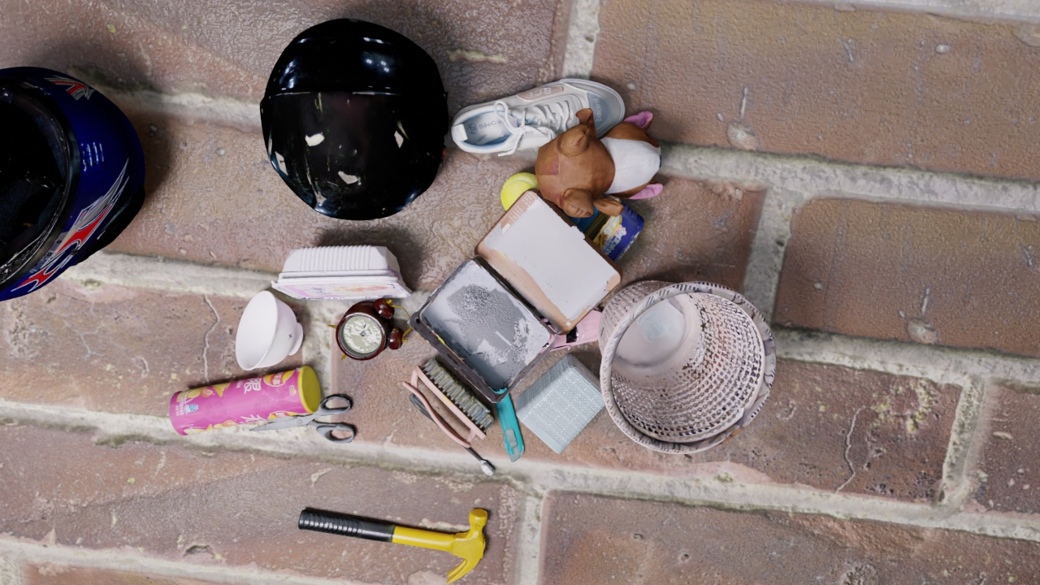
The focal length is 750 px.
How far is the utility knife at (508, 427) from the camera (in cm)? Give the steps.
Edges: (502, 398), (518, 458)
Real span parallel to the image plane ≈ 9.6 cm
Span in pixels = √((518 - 502)² + (458 - 398)²) = 62 px
Distance from the camera = focal length × real span / span in pixels = 750 × 9.6 / 62 = 116.1 cm
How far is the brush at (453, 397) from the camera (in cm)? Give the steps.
Edges: (413, 370), (485, 437)
Real span parallel to the image plane ≈ 14.8 cm
Span in pixels = √((485 - 413)² + (437 - 370)²) = 98 px
Distance from the camera = focal length × real span / span in pixels = 750 × 14.8 / 98 = 113.3 cm
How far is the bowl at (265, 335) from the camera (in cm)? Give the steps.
Edges: (266, 290), (266, 367)
Real span parallel to the image plane ≈ 11.4 cm
Span in pixels = 367 - 290 = 77 px
Distance from the camera = focal length × real span / span in pixels = 750 × 11.4 / 77 = 111.0 cm
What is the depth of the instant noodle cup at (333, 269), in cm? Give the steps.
Edges: (272, 284), (405, 284)
Real span parallel to the image plane ≈ 18.9 cm
Span in pixels = 405 - 272 = 133 px
Distance from the camera = focal length × real span / span in pixels = 750 × 18.9 / 133 = 106.6 cm
